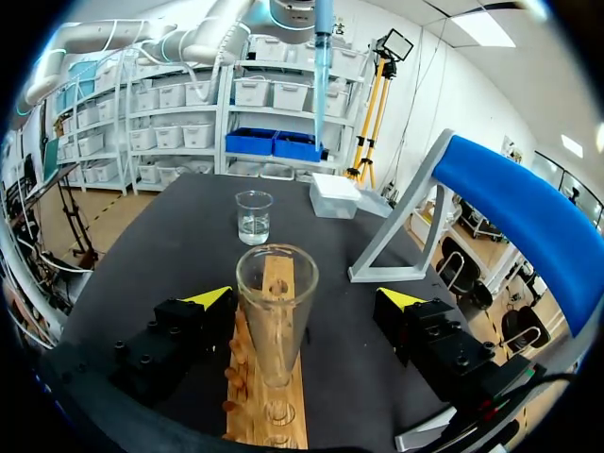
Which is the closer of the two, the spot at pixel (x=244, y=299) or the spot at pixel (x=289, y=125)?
The spot at pixel (x=244, y=299).

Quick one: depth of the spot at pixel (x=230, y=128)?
Maybe 1.75 m.

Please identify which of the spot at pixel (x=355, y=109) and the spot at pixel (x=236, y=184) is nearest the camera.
It's the spot at pixel (x=236, y=184).

